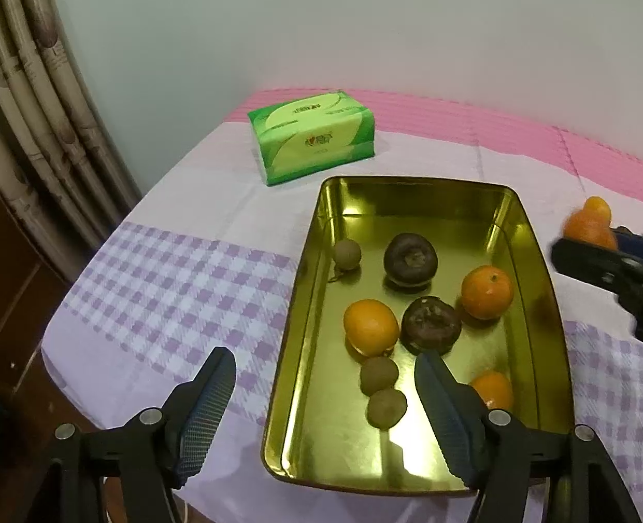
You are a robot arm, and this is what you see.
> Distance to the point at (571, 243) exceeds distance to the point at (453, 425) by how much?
roughly 4 cm
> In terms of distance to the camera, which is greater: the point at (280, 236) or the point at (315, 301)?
the point at (280, 236)
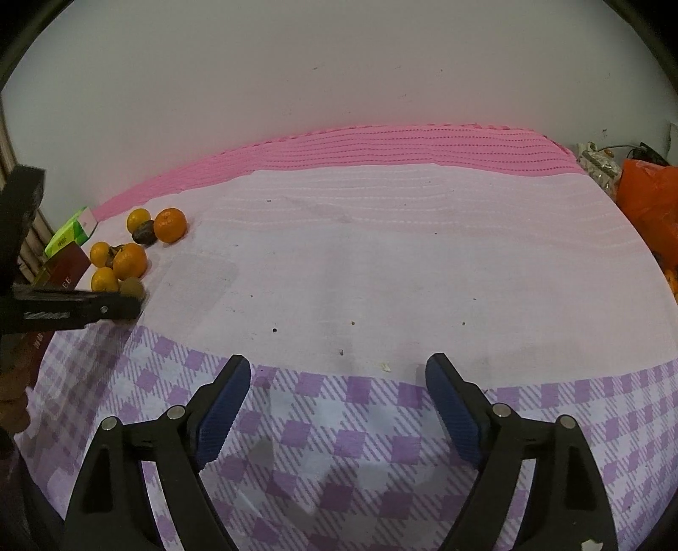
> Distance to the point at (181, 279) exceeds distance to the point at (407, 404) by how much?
roughly 9 cm
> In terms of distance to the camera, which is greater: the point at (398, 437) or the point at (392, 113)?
the point at (392, 113)
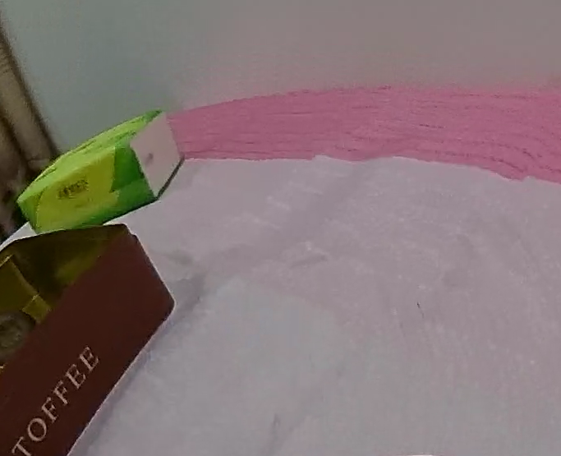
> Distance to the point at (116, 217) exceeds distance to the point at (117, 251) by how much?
roughly 19 cm
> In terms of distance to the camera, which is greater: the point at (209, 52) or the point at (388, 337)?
the point at (209, 52)
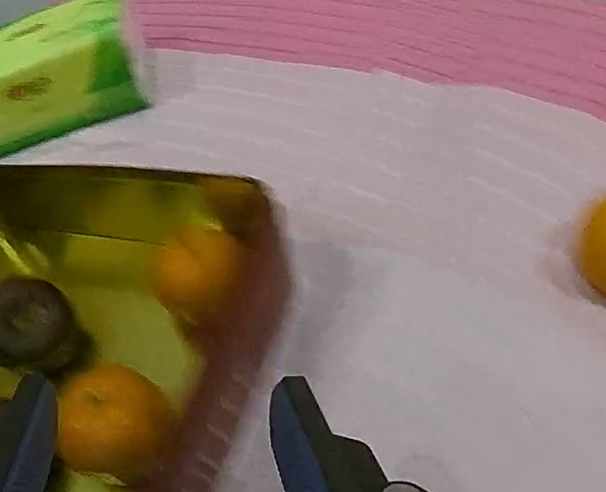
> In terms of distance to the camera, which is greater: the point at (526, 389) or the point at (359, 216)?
the point at (359, 216)
